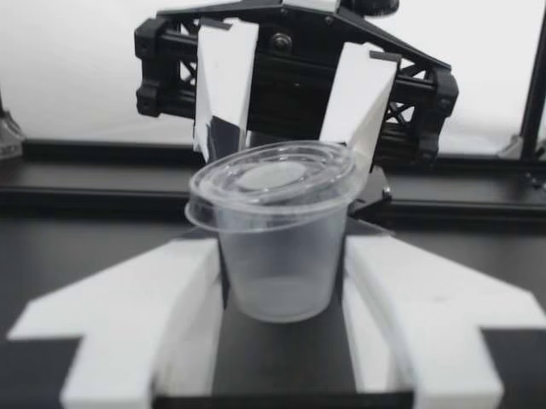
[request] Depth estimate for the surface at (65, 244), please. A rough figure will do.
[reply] about 537 mm
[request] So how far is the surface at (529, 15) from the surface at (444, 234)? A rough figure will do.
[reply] about 345 mm
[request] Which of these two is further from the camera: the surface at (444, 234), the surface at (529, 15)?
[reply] the surface at (529, 15)
